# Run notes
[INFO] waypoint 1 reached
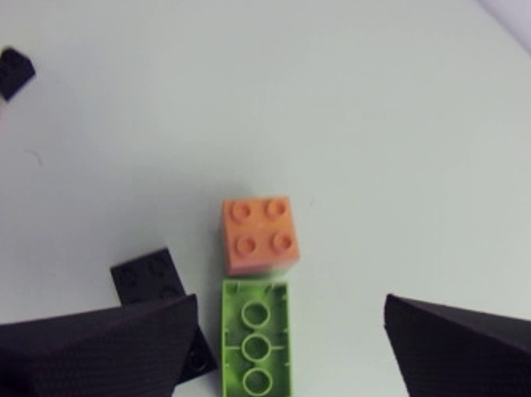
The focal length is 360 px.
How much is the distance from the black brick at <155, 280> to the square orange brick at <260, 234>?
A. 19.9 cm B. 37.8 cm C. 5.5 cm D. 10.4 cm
C
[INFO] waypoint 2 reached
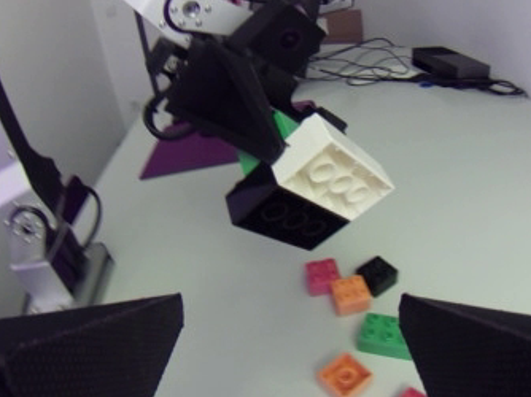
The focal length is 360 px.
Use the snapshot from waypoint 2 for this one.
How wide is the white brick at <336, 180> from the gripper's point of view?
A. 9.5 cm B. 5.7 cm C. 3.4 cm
C
